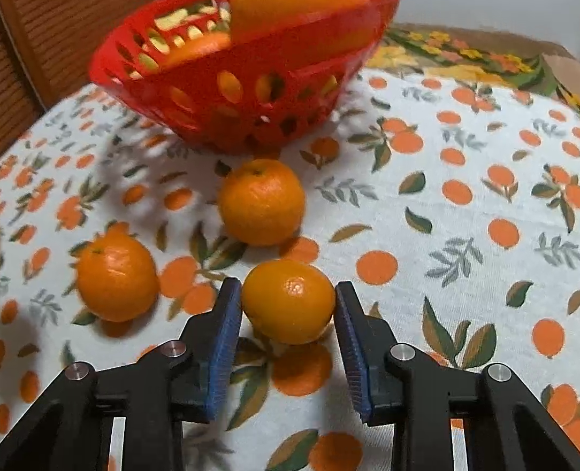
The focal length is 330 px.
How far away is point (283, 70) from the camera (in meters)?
0.143

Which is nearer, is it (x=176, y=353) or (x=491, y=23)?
(x=176, y=353)

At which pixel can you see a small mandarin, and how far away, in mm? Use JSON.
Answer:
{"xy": [288, 300], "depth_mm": 110}

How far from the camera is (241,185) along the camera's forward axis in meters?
0.160

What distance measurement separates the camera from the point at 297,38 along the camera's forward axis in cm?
12.6

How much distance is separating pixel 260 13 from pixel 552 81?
109.6 cm

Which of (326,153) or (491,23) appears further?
(491,23)

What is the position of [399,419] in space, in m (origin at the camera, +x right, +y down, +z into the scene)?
(0.026, 0.045, 0.067)

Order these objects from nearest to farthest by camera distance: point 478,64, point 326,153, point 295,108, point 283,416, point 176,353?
1. point 176,353
2. point 283,416
3. point 295,108
4. point 326,153
5. point 478,64

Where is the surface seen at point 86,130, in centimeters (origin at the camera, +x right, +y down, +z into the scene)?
(-23.2, -11.4, 31.0)

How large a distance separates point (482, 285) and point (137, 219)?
213 mm

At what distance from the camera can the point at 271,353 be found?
0.143 meters

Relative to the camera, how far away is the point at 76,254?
0.642 ft

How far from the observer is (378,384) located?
7.5 centimetres

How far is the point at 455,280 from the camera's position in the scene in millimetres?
151

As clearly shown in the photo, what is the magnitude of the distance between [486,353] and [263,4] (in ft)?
0.669

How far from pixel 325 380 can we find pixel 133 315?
0.097 m

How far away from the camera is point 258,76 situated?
0.463 feet
